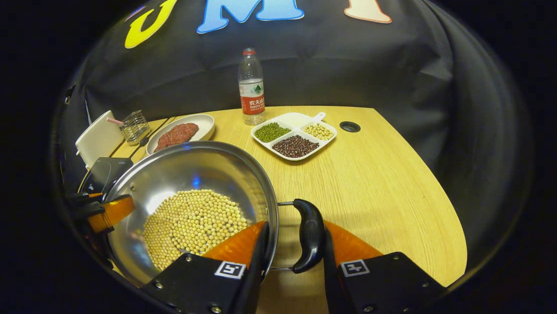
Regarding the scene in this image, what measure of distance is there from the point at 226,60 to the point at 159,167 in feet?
1.31

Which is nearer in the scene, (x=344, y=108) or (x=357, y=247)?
(x=357, y=247)

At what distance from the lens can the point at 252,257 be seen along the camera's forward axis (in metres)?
0.08

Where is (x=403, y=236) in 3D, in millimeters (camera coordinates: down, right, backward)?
(128, 172, -145)

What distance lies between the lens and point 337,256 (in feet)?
0.26

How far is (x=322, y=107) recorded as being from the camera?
47.3 centimetres

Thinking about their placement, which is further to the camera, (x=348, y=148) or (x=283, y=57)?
(x=283, y=57)

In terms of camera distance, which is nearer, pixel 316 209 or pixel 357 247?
pixel 357 247

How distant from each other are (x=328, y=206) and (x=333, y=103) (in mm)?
399

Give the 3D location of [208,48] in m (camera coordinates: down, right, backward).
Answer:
(-0.387, -0.231, -0.363)

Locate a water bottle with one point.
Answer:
(251, 88)

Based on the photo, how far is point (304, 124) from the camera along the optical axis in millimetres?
365

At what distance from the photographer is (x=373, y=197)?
20.8cm

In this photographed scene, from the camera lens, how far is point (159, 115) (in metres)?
0.54

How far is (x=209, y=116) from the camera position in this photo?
427 mm

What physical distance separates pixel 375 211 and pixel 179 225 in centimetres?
28.5

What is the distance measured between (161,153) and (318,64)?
0.47m

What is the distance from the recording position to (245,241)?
106mm
